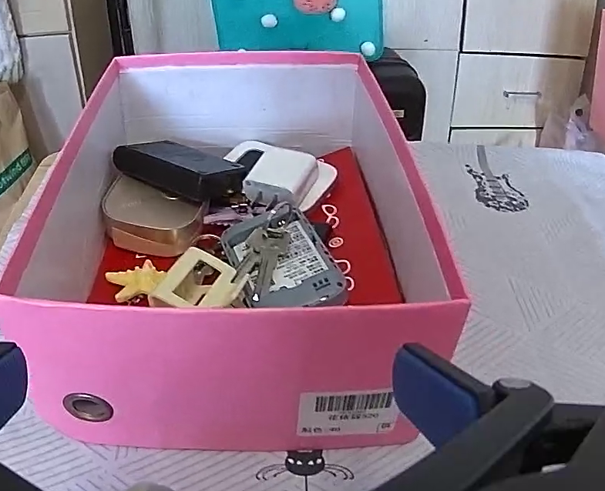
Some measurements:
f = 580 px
Give me the range from the camera to pixel (428,417). Round it. Use a full sentence.
Answer: Pixel (428,417) sits 12 cm from the camera.
Give me the depth of pixel (495,415). Round it. Use a full sentence.
Answer: The z-distance from the camera to pixel (495,415) is 9 cm.
Tell me if pixel (159,48) is farther away than pixel (254,240).
Answer: yes
Report the depth value at pixel (536,462). Round it. Use a full sentence.
Answer: Pixel (536,462) lies at roughly 9 cm from the camera.
Could you estimate how far pixel (18,267) is from the camera? Round it. Use a full sentence.
Answer: Pixel (18,267) sits 25 cm from the camera.
How much distance separates the camera from pixel (173,460)? Round it. Use a full sentence.
Answer: The range from the camera to pixel (173,460) is 29 cm.
